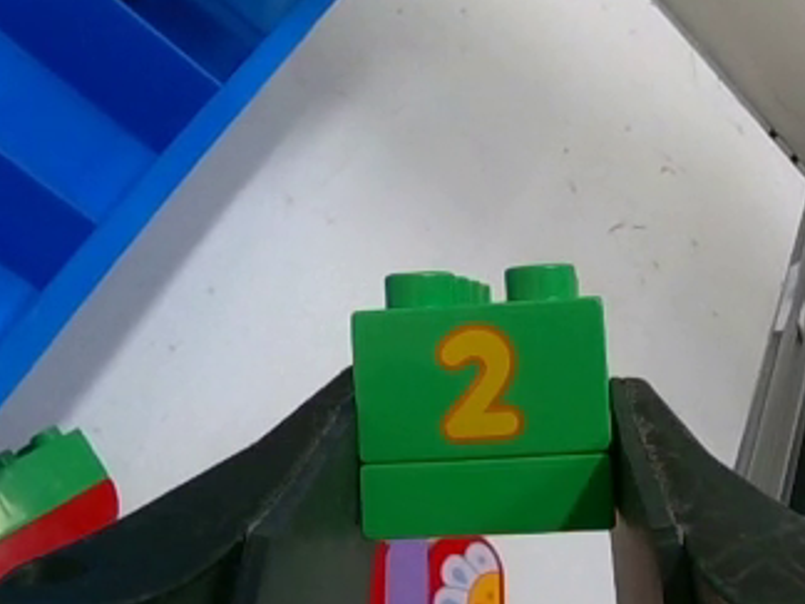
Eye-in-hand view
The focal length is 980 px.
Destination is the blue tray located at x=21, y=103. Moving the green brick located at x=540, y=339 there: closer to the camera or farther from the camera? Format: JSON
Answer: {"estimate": "farther"}
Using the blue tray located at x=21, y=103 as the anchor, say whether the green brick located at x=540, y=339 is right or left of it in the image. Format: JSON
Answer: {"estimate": "right"}
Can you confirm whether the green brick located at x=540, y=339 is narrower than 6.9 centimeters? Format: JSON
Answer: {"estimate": true}
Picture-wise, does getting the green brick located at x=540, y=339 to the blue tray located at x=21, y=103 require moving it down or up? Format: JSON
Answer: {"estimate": "up"}
